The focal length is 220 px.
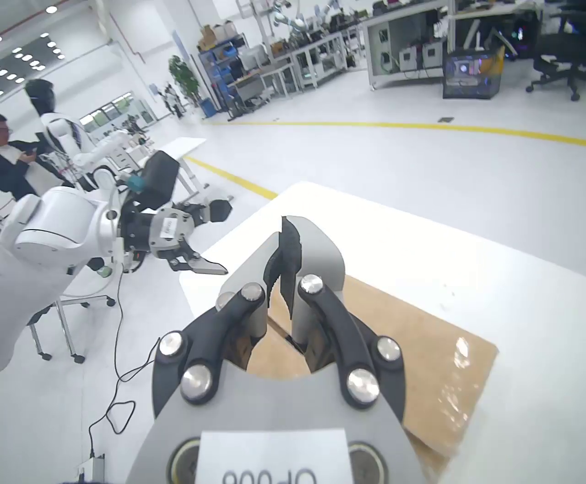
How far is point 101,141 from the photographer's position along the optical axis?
162.9cm

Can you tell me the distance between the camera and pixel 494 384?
281 mm

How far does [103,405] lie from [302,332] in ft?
5.610

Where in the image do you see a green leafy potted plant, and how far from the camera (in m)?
(182, 80), 5.386 m

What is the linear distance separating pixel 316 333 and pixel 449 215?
1499 mm

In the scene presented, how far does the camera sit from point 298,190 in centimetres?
84.0

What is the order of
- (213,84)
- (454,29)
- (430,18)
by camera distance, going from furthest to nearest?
(213,84) → (430,18) → (454,29)

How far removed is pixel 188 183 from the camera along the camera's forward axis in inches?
114.72

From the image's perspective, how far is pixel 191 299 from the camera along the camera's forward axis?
0.641m

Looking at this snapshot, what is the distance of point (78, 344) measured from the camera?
1.558m

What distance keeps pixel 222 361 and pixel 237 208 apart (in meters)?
2.156

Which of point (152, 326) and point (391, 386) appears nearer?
point (391, 386)

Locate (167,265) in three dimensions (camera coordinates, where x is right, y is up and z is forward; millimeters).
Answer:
(-994, -265, 1892)

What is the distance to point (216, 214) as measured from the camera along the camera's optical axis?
38.1 cm

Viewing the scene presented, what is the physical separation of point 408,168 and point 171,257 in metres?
1.823

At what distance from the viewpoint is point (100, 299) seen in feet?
5.724

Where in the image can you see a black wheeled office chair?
(555, 68)

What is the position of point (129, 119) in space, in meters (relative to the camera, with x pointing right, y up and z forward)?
(-3.965, 3.002, 5.546)

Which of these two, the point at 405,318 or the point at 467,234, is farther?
the point at 467,234
